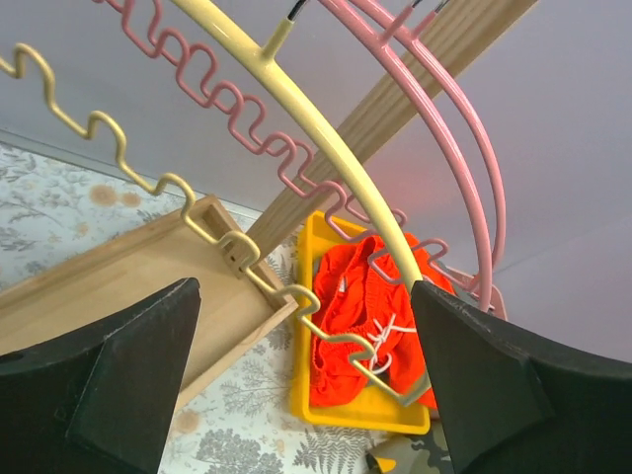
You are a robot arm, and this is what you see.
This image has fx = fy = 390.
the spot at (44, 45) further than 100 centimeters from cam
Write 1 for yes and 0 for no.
0
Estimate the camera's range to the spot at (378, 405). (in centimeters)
I'd say 68.0 centimeters.
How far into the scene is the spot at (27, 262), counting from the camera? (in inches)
20.0 inches.
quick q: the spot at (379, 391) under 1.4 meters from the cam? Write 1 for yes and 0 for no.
1
